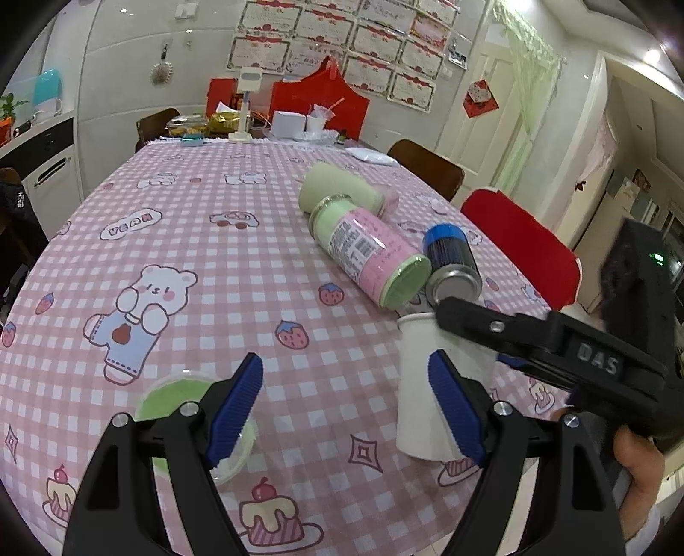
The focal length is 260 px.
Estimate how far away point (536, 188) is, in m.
1.587
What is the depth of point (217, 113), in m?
0.651
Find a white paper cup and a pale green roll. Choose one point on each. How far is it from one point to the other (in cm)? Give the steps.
White paper cup: at (423, 435), depth ≈ 12.6 cm
Pale green roll: at (326, 180), depth ≈ 31.9 cm
Difference in the image plane ≈ 22.9 cm
Depth difference = 31.9 - 12.6 = 19.3 cm
Total distance = √(difference in the image plane² + depth difference²) = √(22.9² + 19.3²) = 29.9 cm
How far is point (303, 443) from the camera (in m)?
0.148
